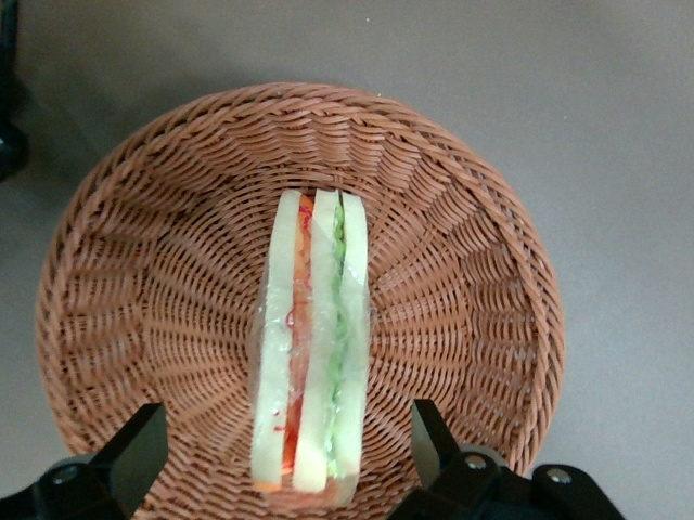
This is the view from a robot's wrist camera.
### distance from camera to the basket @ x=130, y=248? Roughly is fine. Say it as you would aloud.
twenty-five centimetres

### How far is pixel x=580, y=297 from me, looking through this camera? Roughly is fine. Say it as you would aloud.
twenty-eight centimetres

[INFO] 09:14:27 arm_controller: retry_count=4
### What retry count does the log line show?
The log line shows a retry count of 4.

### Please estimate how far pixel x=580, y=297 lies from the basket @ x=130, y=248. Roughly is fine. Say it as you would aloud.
twenty-nine centimetres

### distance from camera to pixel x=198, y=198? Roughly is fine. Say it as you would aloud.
twenty-six centimetres

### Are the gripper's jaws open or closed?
Open

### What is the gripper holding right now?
Nothing

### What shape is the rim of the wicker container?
Round

